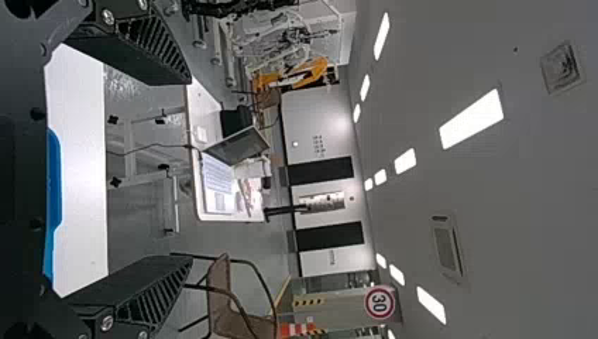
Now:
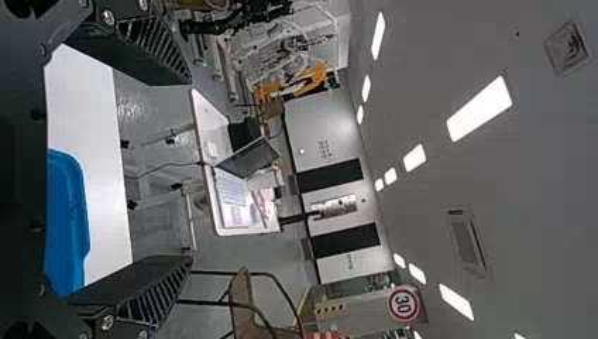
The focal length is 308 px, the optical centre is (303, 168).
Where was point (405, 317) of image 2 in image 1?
[380, 315]
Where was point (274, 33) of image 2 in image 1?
[278, 22]
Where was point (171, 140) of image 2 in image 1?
[161, 120]
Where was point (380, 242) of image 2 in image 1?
[364, 241]
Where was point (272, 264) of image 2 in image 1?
[254, 253]
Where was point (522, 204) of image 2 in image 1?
[503, 216]
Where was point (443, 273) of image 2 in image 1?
[421, 276]
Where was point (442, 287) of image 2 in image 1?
[419, 289]
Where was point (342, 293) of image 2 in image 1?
[321, 287]
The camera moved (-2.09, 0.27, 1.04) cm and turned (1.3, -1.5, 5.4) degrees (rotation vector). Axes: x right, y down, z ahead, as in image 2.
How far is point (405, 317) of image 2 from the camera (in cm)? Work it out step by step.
Match in image 1: (380, 315)
Lens distortion: small
With the camera's turn undone = (380, 315) rotated by (-1.3, 1.5, -5.4) degrees = (404, 316)
Disparity in x = 404 − 405 = -1 px, too small to triangulate
Depth ≈ 442.8 cm
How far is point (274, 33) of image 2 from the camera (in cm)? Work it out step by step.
Match in image 1: (278, 22)
Lens distortion: small
With the camera's turn undone = (278, 22) rotated by (-1.3, 1.5, -5.4) degrees = (273, 33)
Disparity in x = 273 − 274 = -1 px, too small to triangulate
Depth ≈ 502.0 cm
